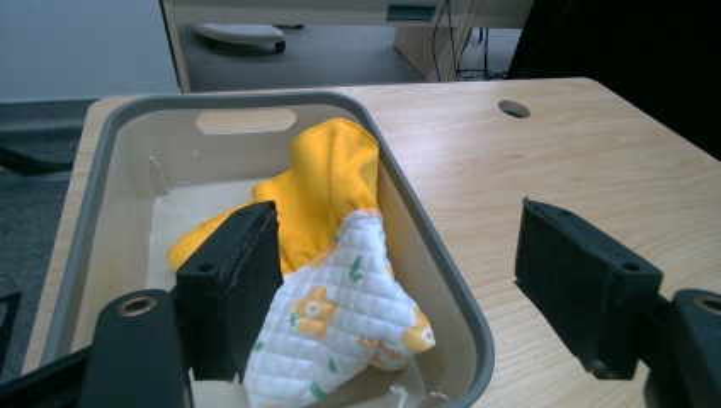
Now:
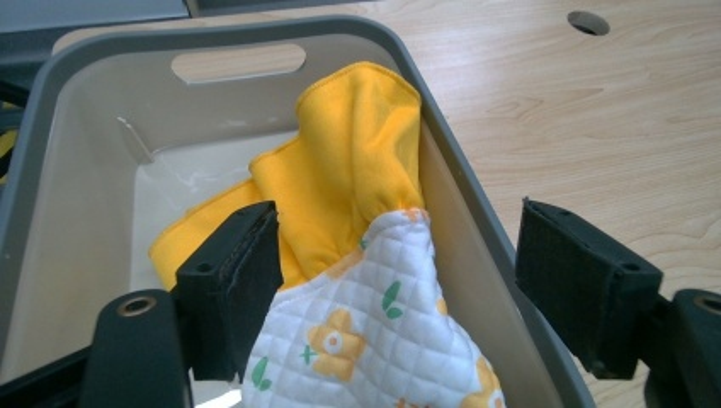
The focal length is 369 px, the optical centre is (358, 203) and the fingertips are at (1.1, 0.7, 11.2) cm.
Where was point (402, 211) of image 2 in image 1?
[363, 210]
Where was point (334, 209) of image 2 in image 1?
[315, 219]
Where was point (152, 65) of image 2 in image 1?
[182, 119]
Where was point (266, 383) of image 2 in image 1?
[259, 345]
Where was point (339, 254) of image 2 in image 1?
[318, 250]
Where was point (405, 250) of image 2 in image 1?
[365, 235]
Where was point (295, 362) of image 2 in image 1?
[283, 326]
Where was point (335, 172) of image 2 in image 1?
[317, 189]
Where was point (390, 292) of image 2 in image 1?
[354, 264]
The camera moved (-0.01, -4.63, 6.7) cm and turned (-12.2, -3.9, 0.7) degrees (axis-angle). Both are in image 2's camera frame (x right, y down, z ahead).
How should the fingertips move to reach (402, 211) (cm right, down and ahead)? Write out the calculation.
Match in image 1: (363, 210)
Lens distortion: small
Without the rotation = (363, 210) rotated by (12.2, 3.9, -0.7) degrees = (388, 130)
Shift in y = 130 - 211 = -81 px
Pixels from centre = 130 - 203 = -73 px
Depth = (focal length * move down - pixels from centre * move ahead) / shift = (369 * (-4.63) - (-73) * 6.7) / (-81) = (-1708.47 - (-489.1)) / (-81) = -1219.37 / (-81) = 15.1 cm
Right of the camera = (x - centre x) * depth / focal length = (402 - 358) * 15.1 / 369 = 1.8 cm
Down from the camera = (y - centre y) * depth / focal length = (211 - 203) * 15.1 / 369 = 0.3 cm
Offset = (right, down, depth) - fingertips = (1.8, 0.3, 15.1) - (1.1, 0.7, 11.2) = (0.7, -0.4, 3.9) cm
Would closing now pinch that exact spot? no
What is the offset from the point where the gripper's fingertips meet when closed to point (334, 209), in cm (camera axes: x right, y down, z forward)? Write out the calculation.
Match in image 1: (315, 219)
Lens distortion: small
Without the rotation = (315, 219) rotated by (12.2, 3.9, -0.7) degrees = (340, 140)
Shift in y = 140 - 209 = -69 px
Pixels from centre = 140 - 203 = -63 px
Depth = (focal length * move down - pixels from centre * move ahead) / shift = (369 * (-4.63) - (-63) * 6.7) / (-69) = (-1708.47 - (-422.1)) / (-69) = -1286.37 / (-69) = 18.6 cm
Right of the camera = (x - centre x) * depth / focal length = (334 - 358) * 18.6 / 369 = -1.2 cm
Down from the camera = (y - centre y) * depth / focal length = (209 - 203) * 18.6 / 369 = 0.3 cm
Offset = (right, down, depth) - fingertips = (-1.2, 0.3, 18.6) - (1.1, 0.7, 11.2) = (-2.3, -0.4, 7.4) cm
Would closing now pinch that exact spot? no
